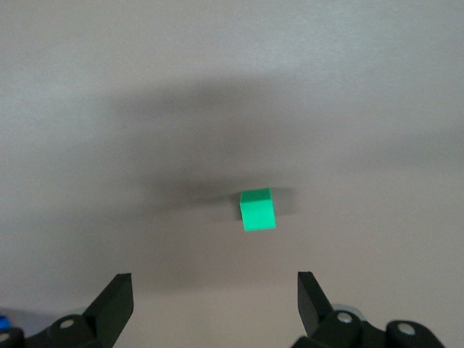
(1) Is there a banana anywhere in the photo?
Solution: No, there is no banana in the photo.
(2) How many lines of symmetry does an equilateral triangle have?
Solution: An equilateral triangle has three lines of symmetry.
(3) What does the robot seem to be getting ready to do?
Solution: Pick up a small block
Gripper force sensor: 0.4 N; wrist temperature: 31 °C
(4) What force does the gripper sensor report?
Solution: 0.4 N
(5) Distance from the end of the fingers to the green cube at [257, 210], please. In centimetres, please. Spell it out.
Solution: Sixteen centimetres
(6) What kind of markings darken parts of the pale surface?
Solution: Soft, blurry shadows
